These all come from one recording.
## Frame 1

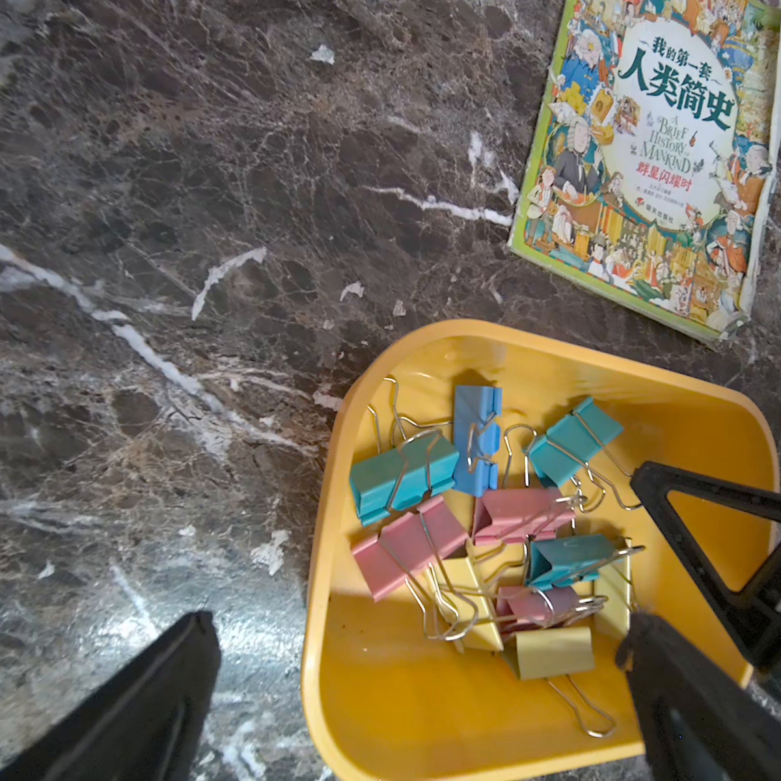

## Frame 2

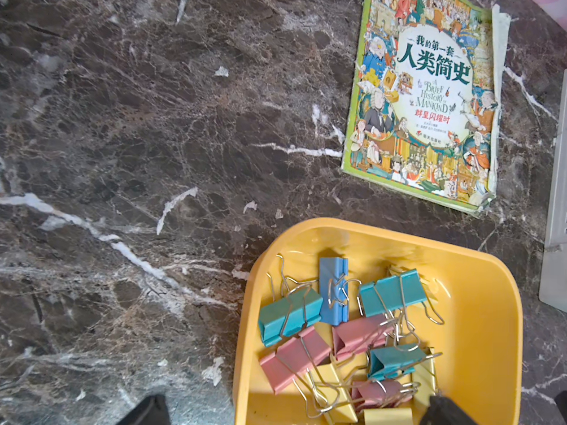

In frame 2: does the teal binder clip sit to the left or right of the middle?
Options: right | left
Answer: right
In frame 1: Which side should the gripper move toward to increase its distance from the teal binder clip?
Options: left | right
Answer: left
